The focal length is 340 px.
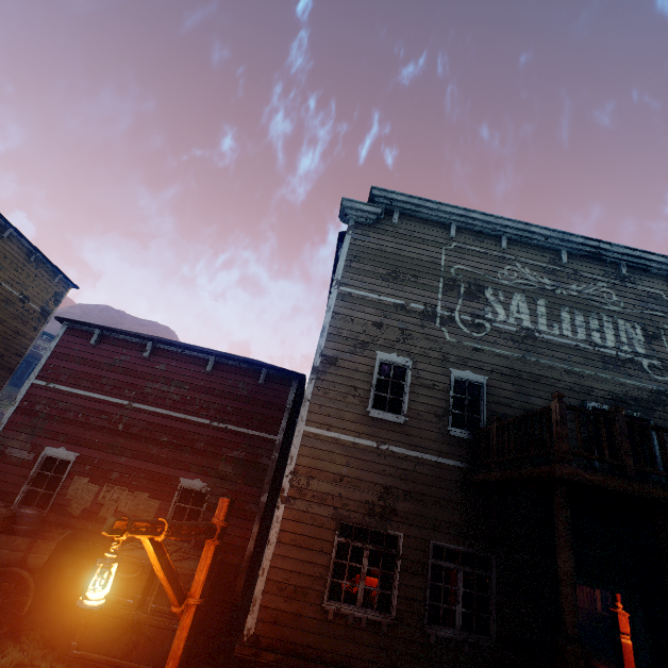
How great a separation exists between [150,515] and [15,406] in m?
5.35

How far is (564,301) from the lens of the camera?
33.9 ft

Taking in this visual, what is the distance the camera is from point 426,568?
23.1 feet

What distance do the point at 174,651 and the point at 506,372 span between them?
8.67 metres

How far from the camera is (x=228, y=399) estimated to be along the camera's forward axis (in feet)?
36.0

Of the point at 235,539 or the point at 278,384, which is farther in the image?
the point at 278,384

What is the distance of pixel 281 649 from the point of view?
20.6 feet

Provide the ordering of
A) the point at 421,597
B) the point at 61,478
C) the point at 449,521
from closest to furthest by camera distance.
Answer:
the point at 421,597 < the point at 449,521 < the point at 61,478

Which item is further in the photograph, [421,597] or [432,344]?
[432,344]

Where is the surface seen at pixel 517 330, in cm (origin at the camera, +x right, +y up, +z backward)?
(523, 11, -970)

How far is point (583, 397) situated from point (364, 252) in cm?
718

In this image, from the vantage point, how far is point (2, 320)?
15.3 metres

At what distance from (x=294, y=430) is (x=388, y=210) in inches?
447

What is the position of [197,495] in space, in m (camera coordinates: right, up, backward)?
(-7.39, -8.70, -18.47)

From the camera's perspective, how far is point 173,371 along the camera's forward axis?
1115 cm

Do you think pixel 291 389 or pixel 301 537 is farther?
pixel 291 389

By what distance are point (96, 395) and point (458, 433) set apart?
10.7 metres

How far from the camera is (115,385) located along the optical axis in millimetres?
10781

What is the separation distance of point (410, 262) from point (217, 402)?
7.47m

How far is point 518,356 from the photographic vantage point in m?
9.36

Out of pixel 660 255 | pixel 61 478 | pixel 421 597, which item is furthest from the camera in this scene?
pixel 660 255

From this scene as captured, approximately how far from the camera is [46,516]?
359 inches

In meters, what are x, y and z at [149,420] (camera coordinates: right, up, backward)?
(-5.65, -2.65, -10.45)
